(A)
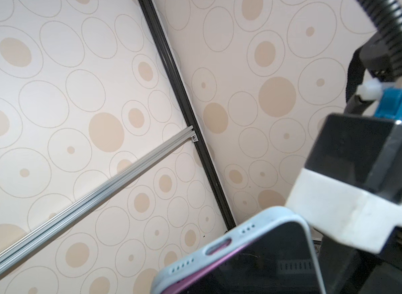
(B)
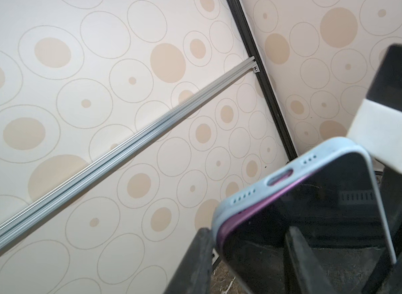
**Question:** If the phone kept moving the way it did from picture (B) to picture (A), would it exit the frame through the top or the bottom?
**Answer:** The bottom

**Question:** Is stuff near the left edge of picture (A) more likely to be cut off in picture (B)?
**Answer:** No

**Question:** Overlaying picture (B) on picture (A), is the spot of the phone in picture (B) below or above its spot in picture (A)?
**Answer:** Above

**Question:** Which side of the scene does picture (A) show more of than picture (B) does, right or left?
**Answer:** Right

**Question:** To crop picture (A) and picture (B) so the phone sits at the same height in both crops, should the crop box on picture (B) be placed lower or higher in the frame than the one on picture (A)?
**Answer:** Higher

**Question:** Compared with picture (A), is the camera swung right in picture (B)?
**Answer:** No

